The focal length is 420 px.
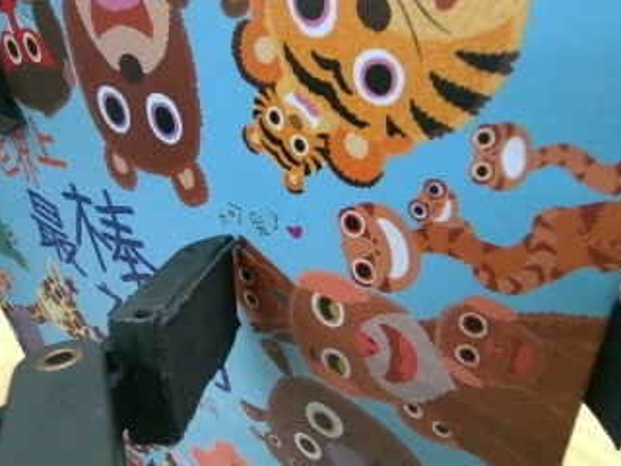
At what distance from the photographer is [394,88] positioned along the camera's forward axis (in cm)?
6.4

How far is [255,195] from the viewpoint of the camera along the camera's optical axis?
0.088 meters

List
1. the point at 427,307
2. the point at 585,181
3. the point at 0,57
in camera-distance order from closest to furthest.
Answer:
the point at 585,181, the point at 427,307, the point at 0,57

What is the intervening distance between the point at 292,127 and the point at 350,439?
0.073 meters

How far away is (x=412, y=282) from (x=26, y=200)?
17.4cm

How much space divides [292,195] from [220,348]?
3.6 centimetres

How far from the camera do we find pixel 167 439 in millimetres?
72

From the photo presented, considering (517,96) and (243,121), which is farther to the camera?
(243,121)

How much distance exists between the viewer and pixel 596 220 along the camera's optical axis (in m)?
0.055

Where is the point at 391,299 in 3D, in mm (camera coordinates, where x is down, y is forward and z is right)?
(13, 78, 15)

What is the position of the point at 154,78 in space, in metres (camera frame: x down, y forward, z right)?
(-0.033, 0.093, -0.033)

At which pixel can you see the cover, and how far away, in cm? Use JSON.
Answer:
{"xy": [402, 117], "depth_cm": 6.5}

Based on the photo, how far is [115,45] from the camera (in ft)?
0.314

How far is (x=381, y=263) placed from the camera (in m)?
0.077

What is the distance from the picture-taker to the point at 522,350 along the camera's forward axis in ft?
0.222

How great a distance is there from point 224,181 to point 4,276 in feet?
0.654

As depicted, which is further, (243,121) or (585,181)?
(243,121)

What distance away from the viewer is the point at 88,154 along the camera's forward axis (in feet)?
0.420
